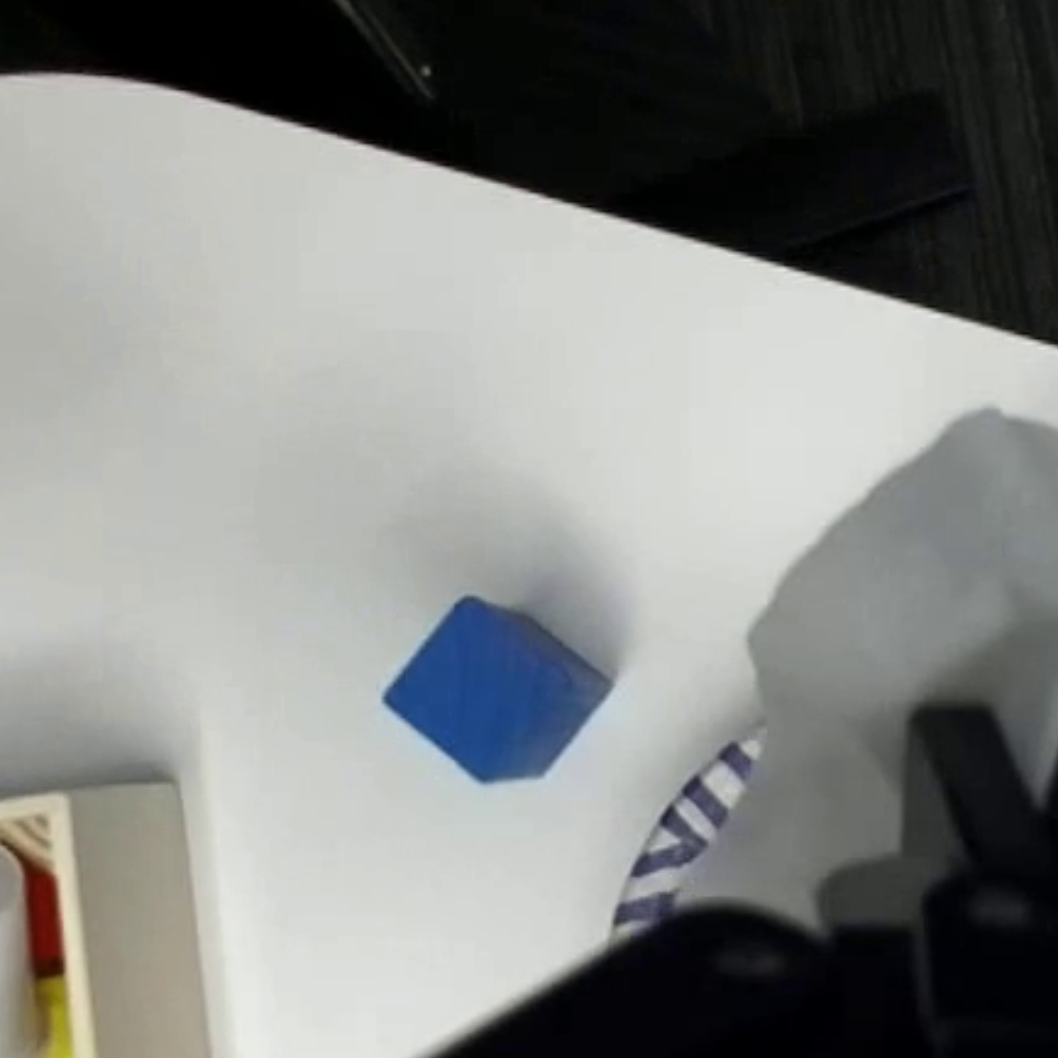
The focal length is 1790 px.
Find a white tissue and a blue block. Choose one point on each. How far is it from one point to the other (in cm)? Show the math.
White tissue: pixel (927, 607), depth ≈ 17.6 cm
Blue block: pixel (492, 692), depth ≈ 37.9 cm
Difference across the image ≈ 6.4 cm
Depth difference = 37.9 - 17.6 = 20.3 cm
Distance = √(difference across the image² + depth difference²) = √(6.4² + 20.3²) = 21.3 cm
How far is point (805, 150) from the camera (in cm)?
122.5
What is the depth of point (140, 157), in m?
0.46
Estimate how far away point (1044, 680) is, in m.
0.17
